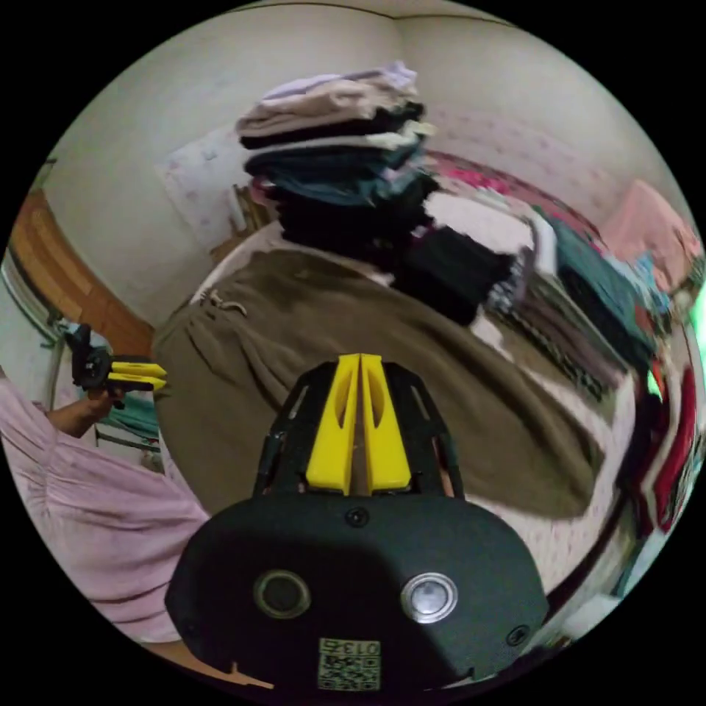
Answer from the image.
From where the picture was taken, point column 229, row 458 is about 25.7 cm away.
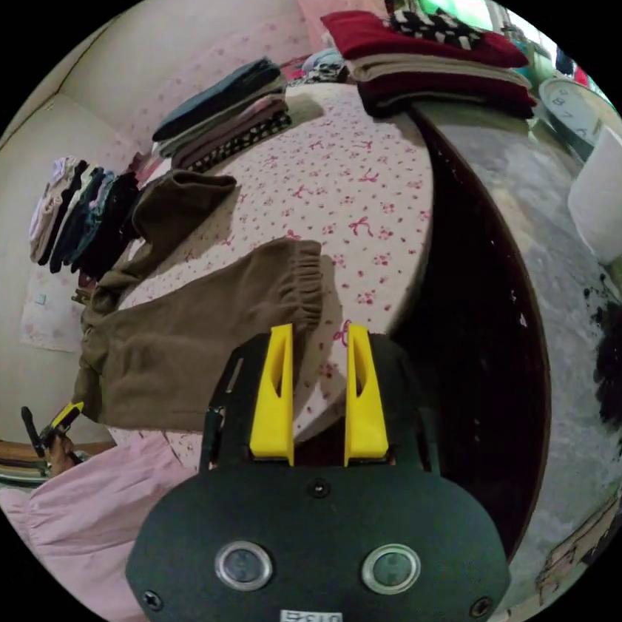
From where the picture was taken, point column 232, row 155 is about 40.8 cm away.
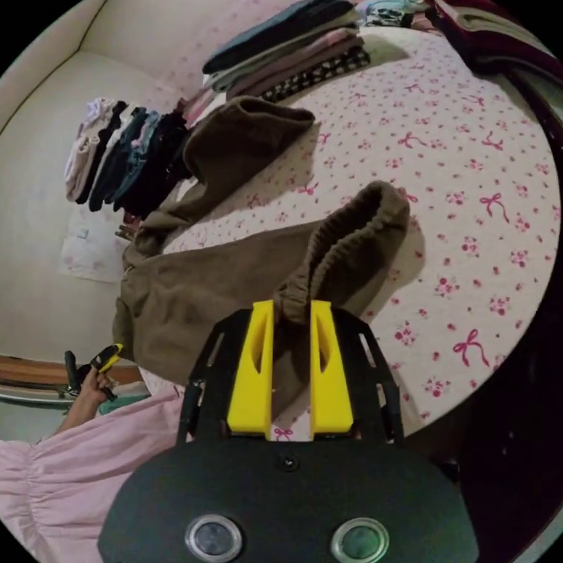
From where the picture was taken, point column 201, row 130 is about 23.1 cm away.
